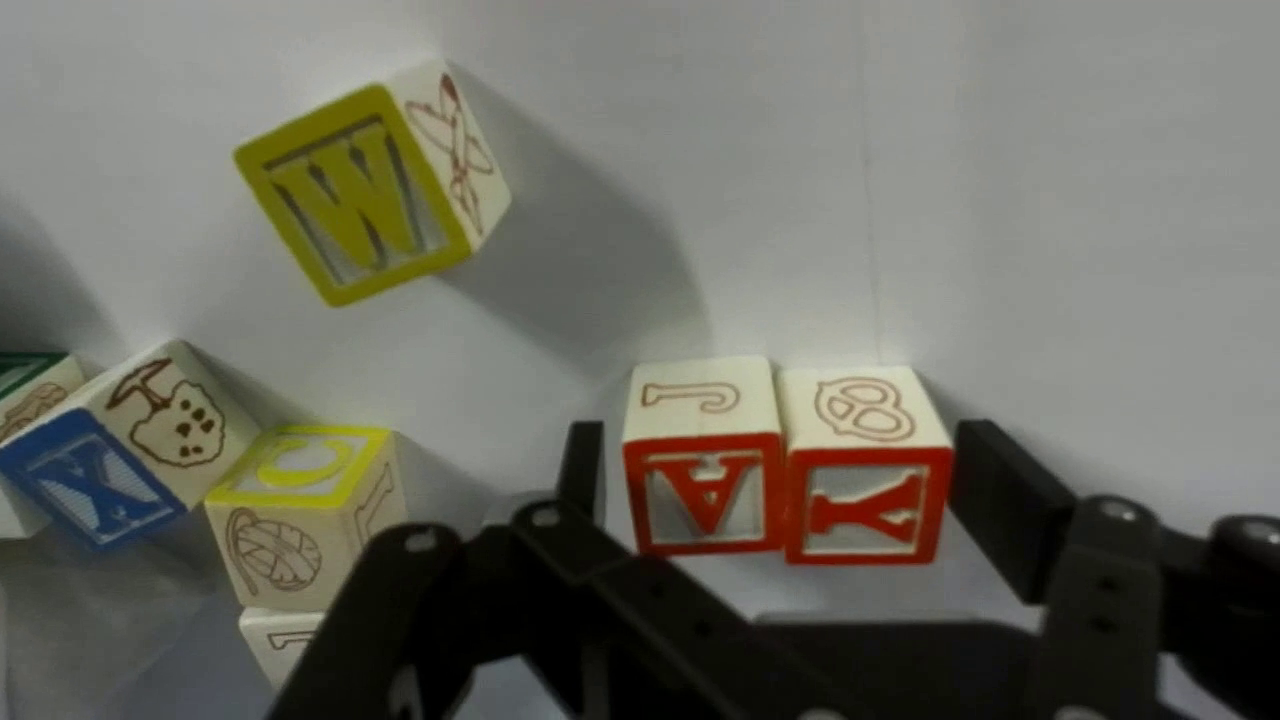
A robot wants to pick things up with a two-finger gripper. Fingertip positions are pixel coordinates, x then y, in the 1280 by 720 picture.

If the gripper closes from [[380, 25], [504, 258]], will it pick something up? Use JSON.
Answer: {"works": true}

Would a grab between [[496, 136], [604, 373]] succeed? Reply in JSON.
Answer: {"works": false, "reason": "finger_hits_object"}

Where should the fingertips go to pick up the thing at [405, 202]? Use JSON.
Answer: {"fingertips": [[264, 254], [528, 6]]}

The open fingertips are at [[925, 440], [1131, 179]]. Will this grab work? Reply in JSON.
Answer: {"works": false, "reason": "finger_hits_object"}

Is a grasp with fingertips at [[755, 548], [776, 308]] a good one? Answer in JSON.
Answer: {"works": true}

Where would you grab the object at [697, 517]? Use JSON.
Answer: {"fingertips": [[735, 294], [752, 557]]}

